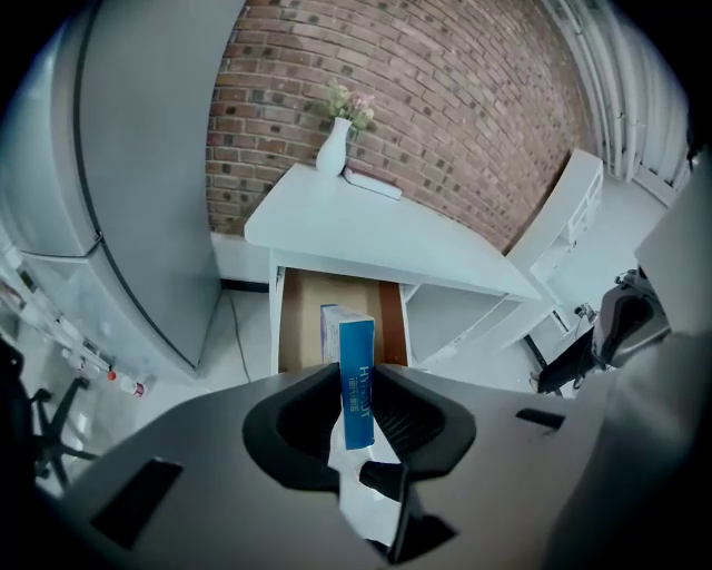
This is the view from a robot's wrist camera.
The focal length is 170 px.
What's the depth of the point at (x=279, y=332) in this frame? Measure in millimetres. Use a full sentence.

The camera sees the point at (x=279, y=332) at a depth of 296 millimetres.

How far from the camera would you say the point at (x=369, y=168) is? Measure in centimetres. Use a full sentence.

The depth of the point at (x=369, y=168) is 70.1 centimetres.

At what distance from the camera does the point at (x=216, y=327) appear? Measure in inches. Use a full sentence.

Measured from the camera, the point at (x=216, y=327) is 29.8 inches away.

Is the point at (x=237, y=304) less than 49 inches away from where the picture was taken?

yep

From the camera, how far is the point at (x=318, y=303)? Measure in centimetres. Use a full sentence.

Looking through the camera, the point at (x=318, y=303) is about 44.8 centimetres away.

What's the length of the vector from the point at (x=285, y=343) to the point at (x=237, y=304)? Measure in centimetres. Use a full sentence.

Measured point to point, the point at (x=285, y=343) and the point at (x=237, y=304) are 76.1 centimetres apart.

